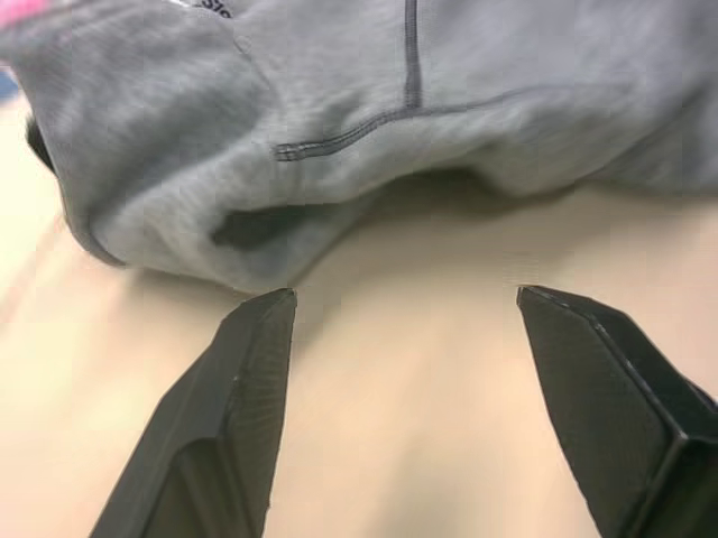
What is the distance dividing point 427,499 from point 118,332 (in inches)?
5.61

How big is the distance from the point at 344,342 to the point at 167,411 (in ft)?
0.353

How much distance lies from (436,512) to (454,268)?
86 mm

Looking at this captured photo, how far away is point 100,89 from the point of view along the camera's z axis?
138 mm

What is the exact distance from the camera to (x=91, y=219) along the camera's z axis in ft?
0.495

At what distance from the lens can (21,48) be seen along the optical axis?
0.429 ft

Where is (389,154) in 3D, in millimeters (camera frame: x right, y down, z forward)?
(10, -36, 137)

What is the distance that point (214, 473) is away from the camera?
0.059 m

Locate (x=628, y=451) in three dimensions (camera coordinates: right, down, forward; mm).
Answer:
(39, 26, 63)

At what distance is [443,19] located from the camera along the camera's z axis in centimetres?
14.9

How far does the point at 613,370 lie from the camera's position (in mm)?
67

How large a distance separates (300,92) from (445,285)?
0.086 meters

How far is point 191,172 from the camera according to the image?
140 mm

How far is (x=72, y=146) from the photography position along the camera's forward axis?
5.53 inches

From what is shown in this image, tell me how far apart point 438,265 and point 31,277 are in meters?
0.193

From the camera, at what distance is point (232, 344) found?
71mm

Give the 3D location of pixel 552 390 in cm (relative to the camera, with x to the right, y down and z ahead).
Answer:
(3.7, 2.3, 8.5)

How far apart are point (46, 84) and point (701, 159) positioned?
22.4cm
